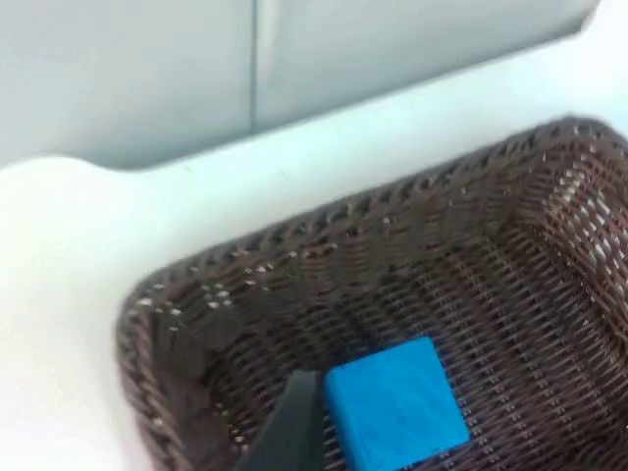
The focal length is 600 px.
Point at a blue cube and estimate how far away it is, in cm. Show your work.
Location: (391, 402)
Opposite edges: (335, 429), (450, 388)
Size in pixels = √((450 - 335)² + (429 - 388)²) = 122 px
Actual size ≈ 5.5 cm
Distance = focal length × actual size / size in pixels = 600 × 5.5 / 122 = 27.0 cm
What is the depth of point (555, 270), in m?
0.356
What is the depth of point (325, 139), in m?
0.383
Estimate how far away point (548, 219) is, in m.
0.358
